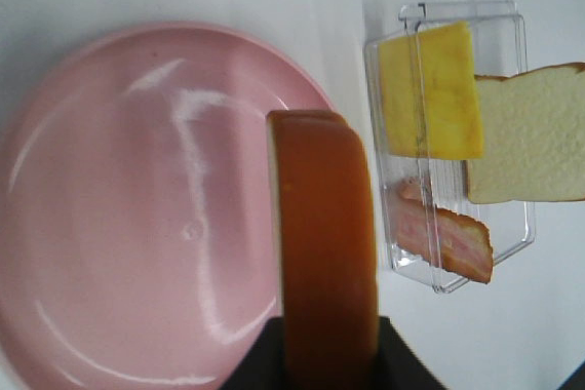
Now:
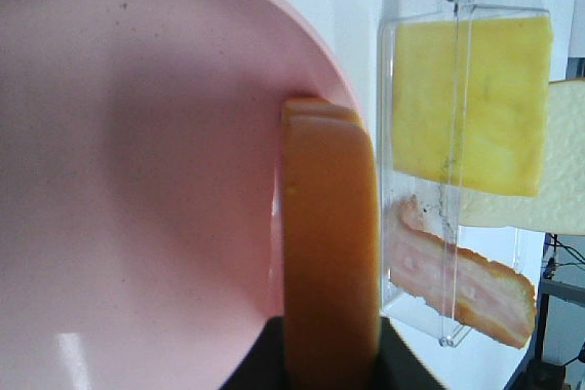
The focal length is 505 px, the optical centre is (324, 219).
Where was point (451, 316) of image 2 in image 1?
[439, 266]
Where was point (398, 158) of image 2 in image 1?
[390, 144]
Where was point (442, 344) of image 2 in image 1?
[437, 291]
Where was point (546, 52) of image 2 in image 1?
[466, 47]
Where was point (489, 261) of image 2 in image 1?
[458, 214]
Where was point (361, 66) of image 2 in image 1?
[349, 77]
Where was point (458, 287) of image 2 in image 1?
[440, 241]
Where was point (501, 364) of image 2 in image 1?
[565, 351]
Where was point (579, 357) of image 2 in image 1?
out of view
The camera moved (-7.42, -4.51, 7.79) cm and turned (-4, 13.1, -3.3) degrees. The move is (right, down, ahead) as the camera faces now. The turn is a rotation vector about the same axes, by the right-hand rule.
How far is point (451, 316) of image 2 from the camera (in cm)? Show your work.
Same point in image 1: (439, 266)
Lens distortion: small
With the camera's turn undone = (439, 266) rotated by (4, -13.1, 3.3) degrees = (320, 233)
Parallax in x = 320 − 451 = -131 px
Pixels from centre = 320 − 324 = -4 px
Depth = (focal length × move right − pixels from centre × move ahead) / parallax = (505 × (-7.42) − (-4) × 7.79) / (-131) = (-3747.1 − (-31.16)) / (-131) = -3715.94 / (-131) = 28.4 cm
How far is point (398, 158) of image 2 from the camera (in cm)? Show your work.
Same point in image 1: (390, 144)
Lens distortion: small
With the camera's turn undone = (390, 144) rotated by (4, -13.1, 3.3) degrees = (279, 108)
Parallax in x = 279 − 398 = -119 px
Pixels from centre = 279 − 324 = -45 px
Depth = (focal length × move right − pixels from centre × move ahead) / parallax = (505 × (-7.42) − (-45) × 7.79) / (-119) = (-3747.1 − (-350.55)) / (-119) = -3396.55 / (-119) = 28.5 cm
